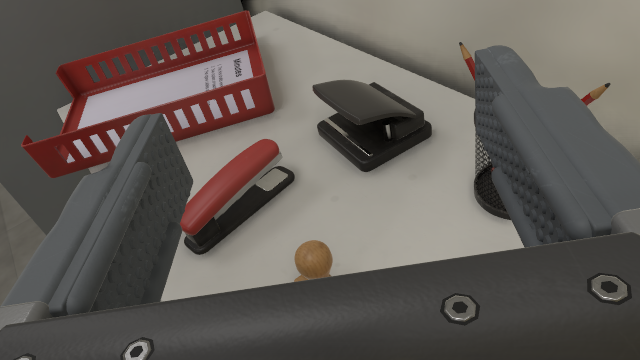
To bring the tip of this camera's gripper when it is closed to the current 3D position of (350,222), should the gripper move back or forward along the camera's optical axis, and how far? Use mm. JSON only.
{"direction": "forward", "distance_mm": 355}

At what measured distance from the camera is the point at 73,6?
906 mm

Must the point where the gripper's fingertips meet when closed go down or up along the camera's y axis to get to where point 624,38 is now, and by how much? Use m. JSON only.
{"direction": "up", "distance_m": 0.113}

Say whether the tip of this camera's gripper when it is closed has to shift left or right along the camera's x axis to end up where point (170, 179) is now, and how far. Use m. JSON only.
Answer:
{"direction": "left", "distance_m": 0.046}

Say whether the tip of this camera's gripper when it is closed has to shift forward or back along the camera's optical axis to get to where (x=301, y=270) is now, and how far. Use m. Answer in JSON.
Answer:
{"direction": "forward", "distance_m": 0.239}

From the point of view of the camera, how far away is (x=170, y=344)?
0.214 ft

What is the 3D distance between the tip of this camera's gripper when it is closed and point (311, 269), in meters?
0.25

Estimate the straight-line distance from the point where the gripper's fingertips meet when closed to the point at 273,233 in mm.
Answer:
378

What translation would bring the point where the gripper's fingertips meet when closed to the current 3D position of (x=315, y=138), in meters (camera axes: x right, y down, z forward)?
(-0.006, -0.036, 0.480)

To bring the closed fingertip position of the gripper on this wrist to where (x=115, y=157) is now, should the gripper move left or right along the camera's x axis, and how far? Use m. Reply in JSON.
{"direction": "left", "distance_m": 0.057}

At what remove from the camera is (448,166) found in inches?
21.25

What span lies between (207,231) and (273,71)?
37.0 centimetres

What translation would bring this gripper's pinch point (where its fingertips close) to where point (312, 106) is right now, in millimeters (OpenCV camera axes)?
(-11, -87, 539)

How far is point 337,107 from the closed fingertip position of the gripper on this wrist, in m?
0.40

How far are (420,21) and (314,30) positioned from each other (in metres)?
0.31

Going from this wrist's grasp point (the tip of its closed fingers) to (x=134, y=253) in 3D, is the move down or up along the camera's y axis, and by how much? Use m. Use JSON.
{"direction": "down", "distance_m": 0.037}

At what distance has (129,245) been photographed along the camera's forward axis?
0.386 feet

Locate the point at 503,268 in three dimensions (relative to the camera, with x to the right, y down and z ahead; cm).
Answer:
(2.4, 1.2, 6.4)

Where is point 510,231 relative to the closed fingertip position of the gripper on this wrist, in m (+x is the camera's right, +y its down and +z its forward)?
(0.180, 0.067, 0.303)

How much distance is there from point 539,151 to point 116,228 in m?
0.09
